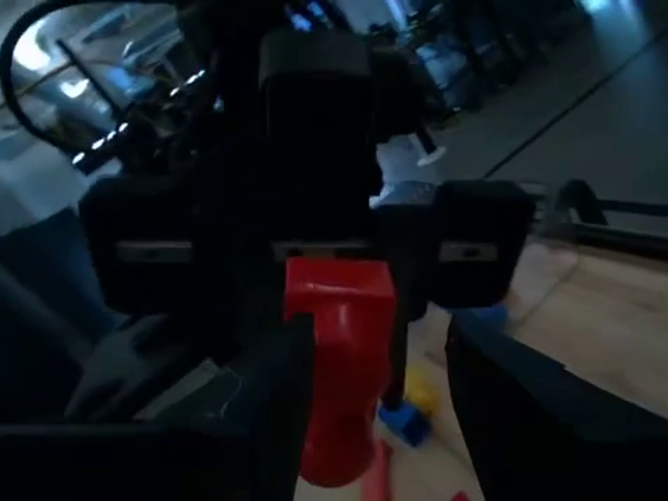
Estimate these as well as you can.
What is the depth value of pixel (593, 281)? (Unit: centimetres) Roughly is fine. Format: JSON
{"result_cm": 53}

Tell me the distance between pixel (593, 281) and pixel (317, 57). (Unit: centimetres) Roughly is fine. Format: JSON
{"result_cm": 48}

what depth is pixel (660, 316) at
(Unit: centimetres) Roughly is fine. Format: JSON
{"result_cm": 43}

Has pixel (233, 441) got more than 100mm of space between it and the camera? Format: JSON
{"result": false}

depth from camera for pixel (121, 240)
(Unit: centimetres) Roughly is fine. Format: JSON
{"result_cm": 19}

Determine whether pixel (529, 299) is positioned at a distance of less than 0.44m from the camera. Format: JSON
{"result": false}

